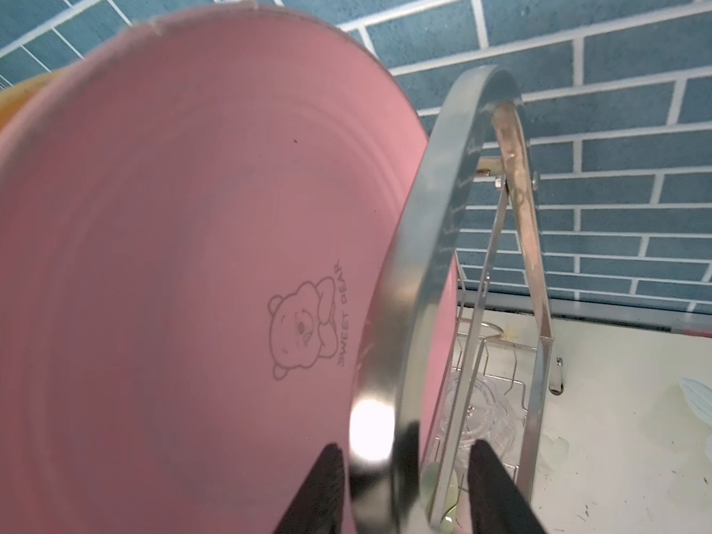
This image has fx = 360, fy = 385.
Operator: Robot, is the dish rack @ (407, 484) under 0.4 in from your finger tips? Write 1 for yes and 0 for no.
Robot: 0
